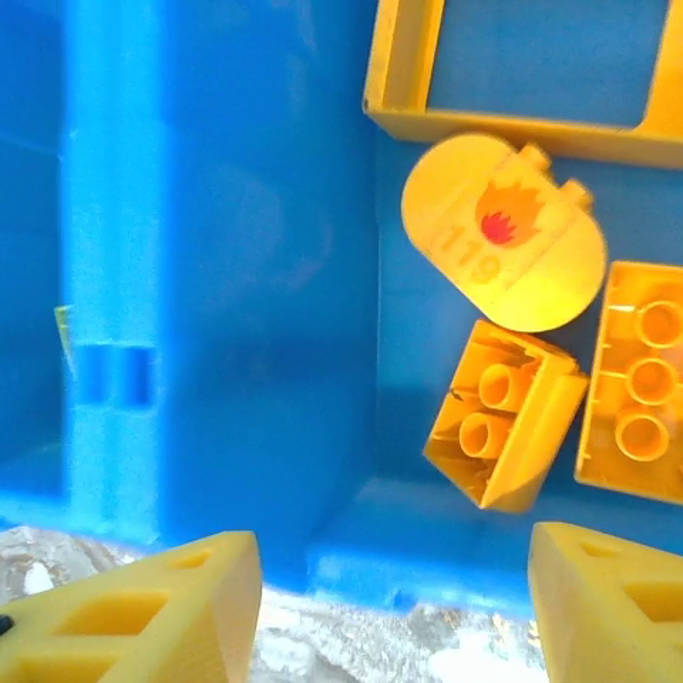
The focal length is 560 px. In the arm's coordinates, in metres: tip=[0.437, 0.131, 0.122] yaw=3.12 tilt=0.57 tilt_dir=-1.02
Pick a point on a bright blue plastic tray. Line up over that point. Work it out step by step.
Bright blue plastic tray: at (269, 342)
Spot straight below the gripper: (476, 466)
Error right in the image ≈ -0.041 m
Error up in the image ≈ 0.037 m
Image right, in the arm's axes = (cos(yaw), sin(yaw)) = (cos(3.12), sin(3.12)) = (-1.000, 0.022)
Image up, in the arm's axes = (-sin(yaw), cos(yaw)) = (-0.022, -1.000)
Move = error right * image right + error up * image up = -0.041 * (-1.000, 0.022) + 0.037 * (-0.022, -1.000) = (0.040, -0.038) m
Goal = tip + move = (0.437, 0.131) + (0.040, -0.038) = (0.477, 0.093) m
Length of the move = sqrt(0.040^2 + (-0.038)^2) = 0.055 m
Already lined up (within 0.02 m)? 0.055 >= 0.02, so no
